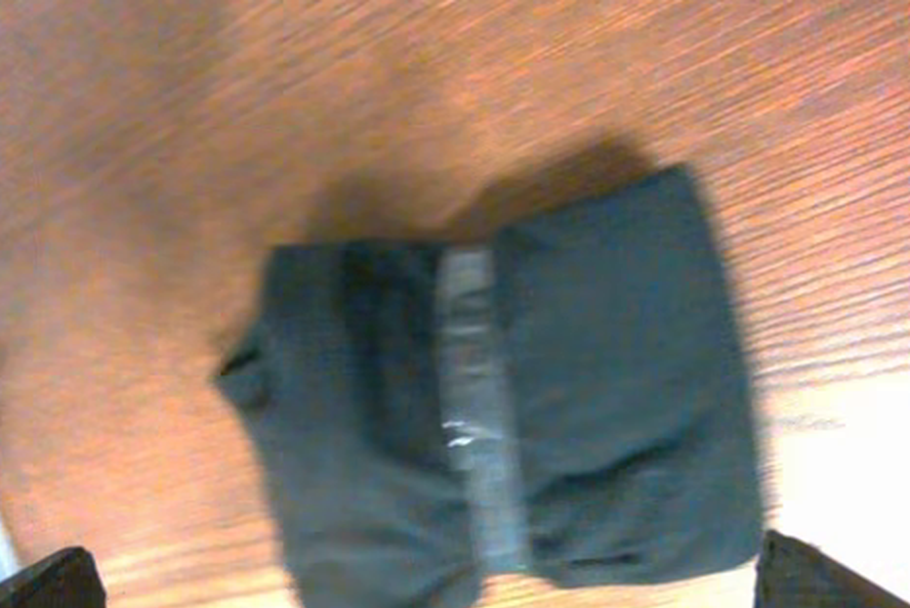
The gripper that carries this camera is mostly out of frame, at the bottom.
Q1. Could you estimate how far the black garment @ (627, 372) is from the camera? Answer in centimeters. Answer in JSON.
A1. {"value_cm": 17.3}

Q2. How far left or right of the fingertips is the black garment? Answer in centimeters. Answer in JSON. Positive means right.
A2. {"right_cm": 6.1}

